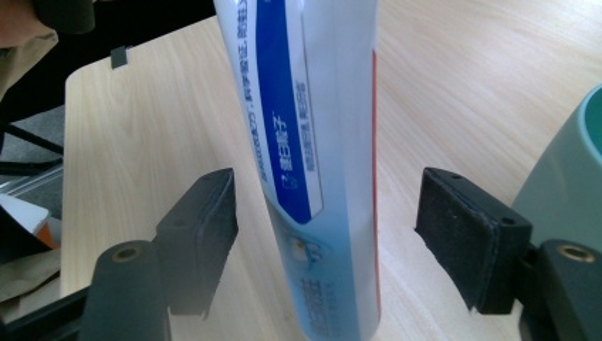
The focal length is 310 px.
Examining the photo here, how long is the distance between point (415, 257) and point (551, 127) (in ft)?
0.55

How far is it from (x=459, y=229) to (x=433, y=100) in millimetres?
238

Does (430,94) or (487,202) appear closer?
(487,202)

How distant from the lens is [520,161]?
0.788ft

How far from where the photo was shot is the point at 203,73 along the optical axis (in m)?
0.37

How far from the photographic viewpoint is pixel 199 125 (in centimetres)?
31.7

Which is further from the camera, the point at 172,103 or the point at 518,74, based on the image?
the point at 172,103

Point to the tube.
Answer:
(320, 142)

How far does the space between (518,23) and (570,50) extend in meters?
0.06

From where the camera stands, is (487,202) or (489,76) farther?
(489,76)

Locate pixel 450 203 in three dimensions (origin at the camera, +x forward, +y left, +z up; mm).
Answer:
(85, -41, -9)

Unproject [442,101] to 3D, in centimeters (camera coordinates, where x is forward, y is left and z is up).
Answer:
(28.7, -13.2, 6.4)

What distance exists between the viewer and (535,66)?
29.6cm

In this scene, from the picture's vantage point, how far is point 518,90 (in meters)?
0.28

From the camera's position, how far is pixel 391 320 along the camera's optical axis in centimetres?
19.0

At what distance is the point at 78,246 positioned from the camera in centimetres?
25.4

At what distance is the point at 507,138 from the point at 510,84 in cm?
6.8

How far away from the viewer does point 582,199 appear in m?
0.14
